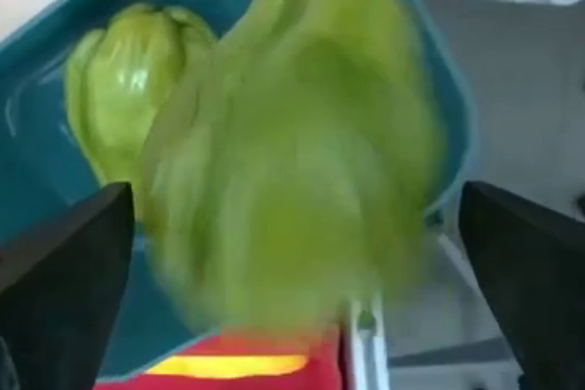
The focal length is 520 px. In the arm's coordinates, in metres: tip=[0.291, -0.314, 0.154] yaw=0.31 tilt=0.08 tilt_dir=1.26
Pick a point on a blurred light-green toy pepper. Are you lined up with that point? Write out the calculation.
Blurred light-green toy pepper: at (292, 146)
Going straight down, the gripper lands at: (298, 209)
Error right in the image ≈ -0.002 m
Error up in the image ≈ 0.014 m
Image right, in the arm's axes = (cos(yaw), sin(yaw)) = (cos(0.31), sin(0.31)) = (0.952, 0.305)
Image up, in the arm's axes = (-sin(yaw), cos(yaw)) = (-0.305, 0.952)
Move = error right · image right + error up · image up = -0.002 · (0.952, 0.305) + 0.014 · (-0.305, 0.952) = (-0.006, 0.013) m
Target = tip + move = (0.291, -0.314) + (-0.006, 0.013) = (0.285, -0.301) m
Distance to move = √((-0.006)² + 0.013²) = 0.014 m
Lined up (within 0.02 m)? 0.014 < 0.02, so yes
